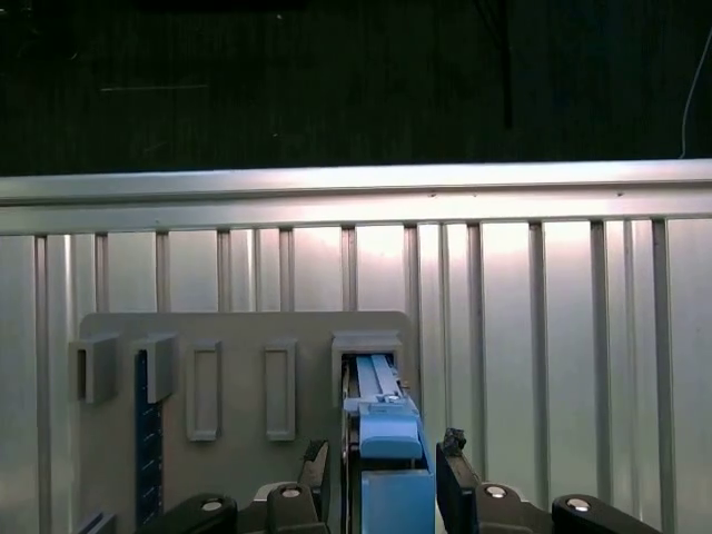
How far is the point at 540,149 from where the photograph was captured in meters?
1.096

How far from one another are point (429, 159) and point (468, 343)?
0.882 meters

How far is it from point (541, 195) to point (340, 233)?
0.130 meters

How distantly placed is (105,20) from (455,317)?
1.247 m

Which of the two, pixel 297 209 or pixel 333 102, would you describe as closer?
pixel 297 209

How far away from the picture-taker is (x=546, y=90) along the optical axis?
109.7cm

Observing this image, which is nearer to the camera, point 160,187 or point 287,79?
point 160,187

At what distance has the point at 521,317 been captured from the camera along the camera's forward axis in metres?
0.280

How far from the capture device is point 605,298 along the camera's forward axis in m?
0.280

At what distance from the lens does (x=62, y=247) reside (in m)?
0.279

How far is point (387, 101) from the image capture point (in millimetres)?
1089

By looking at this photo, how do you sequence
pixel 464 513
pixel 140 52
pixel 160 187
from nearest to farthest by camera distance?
pixel 464 513, pixel 160 187, pixel 140 52

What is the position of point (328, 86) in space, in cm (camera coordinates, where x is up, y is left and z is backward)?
(46.3, 6.4, -108.9)

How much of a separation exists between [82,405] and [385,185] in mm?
233

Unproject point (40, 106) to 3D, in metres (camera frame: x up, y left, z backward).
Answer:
(0.418, 0.787, -1.093)

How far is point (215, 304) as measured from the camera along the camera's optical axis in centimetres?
27.7

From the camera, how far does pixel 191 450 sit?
268 mm

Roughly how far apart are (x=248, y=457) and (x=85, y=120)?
3.732 feet

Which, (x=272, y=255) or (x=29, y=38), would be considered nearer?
(x=272, y=255)

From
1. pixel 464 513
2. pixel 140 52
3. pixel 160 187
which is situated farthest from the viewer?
pixel 140 52

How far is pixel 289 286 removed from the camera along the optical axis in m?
0.279

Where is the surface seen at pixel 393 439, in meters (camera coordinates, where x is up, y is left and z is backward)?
(-0.048, -0.011, -0.126)

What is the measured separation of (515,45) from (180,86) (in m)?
0.842
